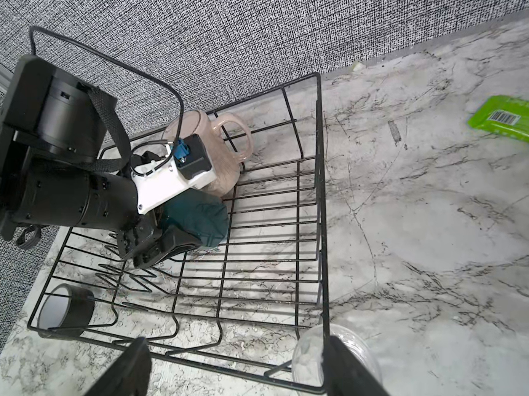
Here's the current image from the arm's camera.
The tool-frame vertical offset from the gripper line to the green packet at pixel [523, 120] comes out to 42 millimeters up.
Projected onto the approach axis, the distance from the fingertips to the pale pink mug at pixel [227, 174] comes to 334 millimeters.
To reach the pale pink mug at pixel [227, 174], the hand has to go left.
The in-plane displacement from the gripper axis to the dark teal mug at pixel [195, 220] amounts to 52 millimeters left and 67 millimeters down.
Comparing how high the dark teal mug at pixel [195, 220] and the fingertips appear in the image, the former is higher.
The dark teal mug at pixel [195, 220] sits 235 millimeters from the gripper's fingertips.
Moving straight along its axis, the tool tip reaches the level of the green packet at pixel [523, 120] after 246 millimeters.
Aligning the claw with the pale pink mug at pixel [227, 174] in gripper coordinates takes 15 millimeters left and 50 millimeters down.
